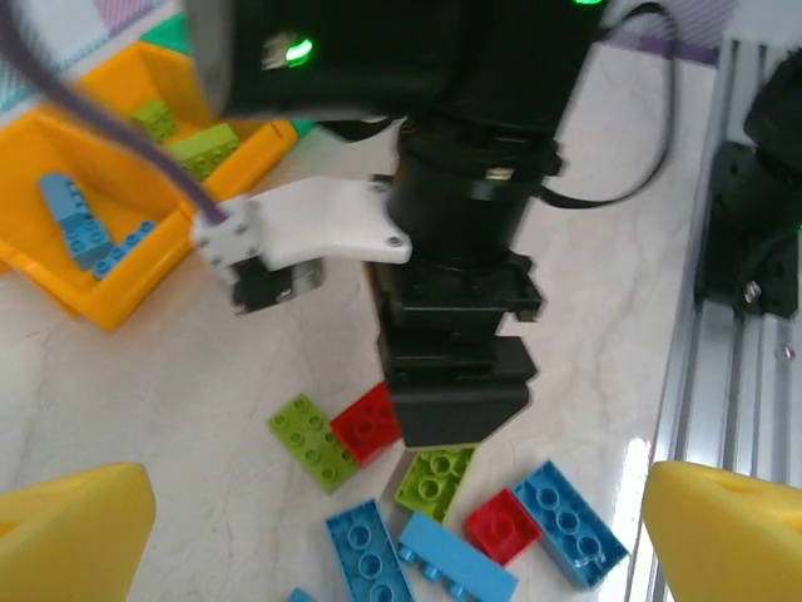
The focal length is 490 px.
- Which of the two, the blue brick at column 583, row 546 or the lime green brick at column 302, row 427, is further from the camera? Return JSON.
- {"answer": "lime green brick"}
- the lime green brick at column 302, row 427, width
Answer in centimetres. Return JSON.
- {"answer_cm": 2.7}
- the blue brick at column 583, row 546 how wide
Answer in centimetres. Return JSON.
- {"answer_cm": 3.4}
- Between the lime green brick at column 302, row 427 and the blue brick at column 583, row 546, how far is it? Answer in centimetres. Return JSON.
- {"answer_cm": 18.2}
